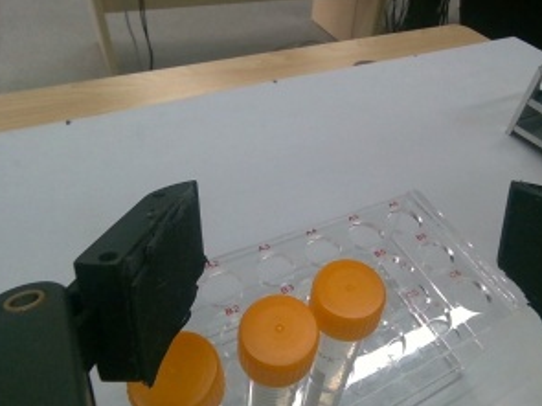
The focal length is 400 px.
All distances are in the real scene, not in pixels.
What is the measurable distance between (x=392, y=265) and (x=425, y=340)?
0.036 meters

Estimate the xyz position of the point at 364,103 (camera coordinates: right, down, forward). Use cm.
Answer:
(9.7, -10.2, 40.3)

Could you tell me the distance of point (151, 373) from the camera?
0.230ft

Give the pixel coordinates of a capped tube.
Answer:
(344, 300)

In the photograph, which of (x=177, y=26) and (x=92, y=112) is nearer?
(x=92, y=112)

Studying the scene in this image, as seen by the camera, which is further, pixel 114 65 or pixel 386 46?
pixel 114 65

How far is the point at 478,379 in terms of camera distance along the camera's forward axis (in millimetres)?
210

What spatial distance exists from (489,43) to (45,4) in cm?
252.0

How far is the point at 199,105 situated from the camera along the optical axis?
0.387 m

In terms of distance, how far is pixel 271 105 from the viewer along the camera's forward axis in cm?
39.2

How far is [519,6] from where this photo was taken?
45.18 inches

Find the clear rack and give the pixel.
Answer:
[436,281]

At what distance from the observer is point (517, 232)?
89 millimetres

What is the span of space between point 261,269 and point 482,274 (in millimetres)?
100

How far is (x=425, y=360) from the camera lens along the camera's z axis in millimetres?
149

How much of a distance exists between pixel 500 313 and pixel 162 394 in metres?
0.144

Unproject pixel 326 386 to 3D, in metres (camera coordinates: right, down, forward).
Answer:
(0.019, 0.065, 0.139)

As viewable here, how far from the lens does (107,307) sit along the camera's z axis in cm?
6.6

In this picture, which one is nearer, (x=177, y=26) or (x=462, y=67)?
(x=462, y=67)
